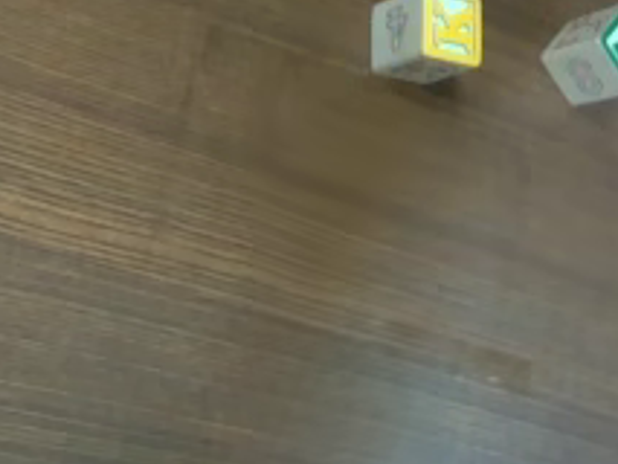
Question: How far away from the viewer does the spot at pixel 137,346 sit? Give it in inches.
Answer: Roughly 13.1 inches.

Question: Estimate depth: the spot at pixel 279,175. Give it in inches.
Answer: Roughly 14.8 inches.

Question: distance camera the spot at pixel 137,453
Give it in inches.
Answer: Roughly 13.0 inches.

